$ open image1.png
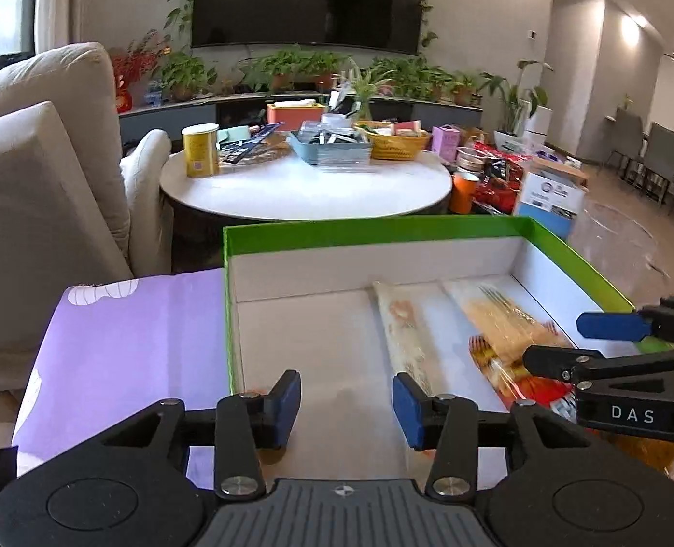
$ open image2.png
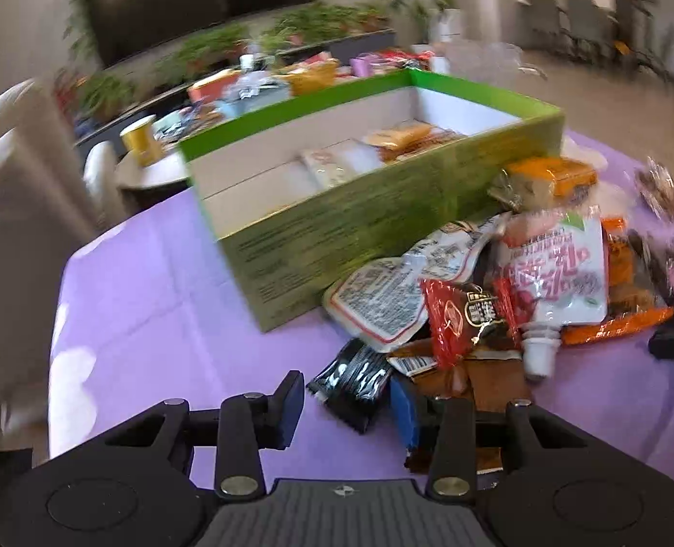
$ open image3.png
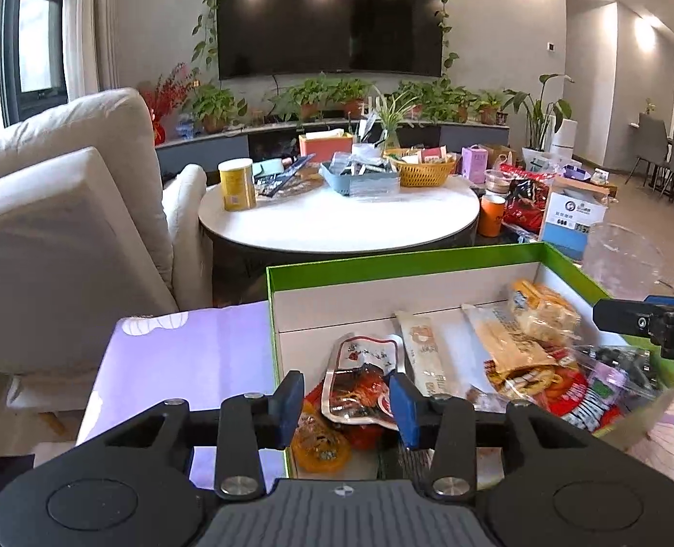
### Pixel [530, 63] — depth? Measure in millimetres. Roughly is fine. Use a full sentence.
From the look of it, pixel [530, 63] is 2415 millimetres from the camera.

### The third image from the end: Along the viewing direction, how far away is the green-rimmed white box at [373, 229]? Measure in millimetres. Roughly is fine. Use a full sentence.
The depth of the green-rimmed white box at [373, 229] is 266 millimetres.

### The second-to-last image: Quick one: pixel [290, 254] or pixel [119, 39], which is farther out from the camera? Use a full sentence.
Given pixel [119, 39] and pixel [290, 254], the farther one from the lens is pixel [119, 39].

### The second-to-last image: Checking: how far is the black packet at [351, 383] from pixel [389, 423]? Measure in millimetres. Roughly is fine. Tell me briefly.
The black packet at [351, 383] and pixel [389, 423] are 26 millimetres apart.

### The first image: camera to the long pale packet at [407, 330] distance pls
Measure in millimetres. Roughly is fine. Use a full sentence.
The distance from the camera to the long pale packet at [407, 330] is 244 millimetres.

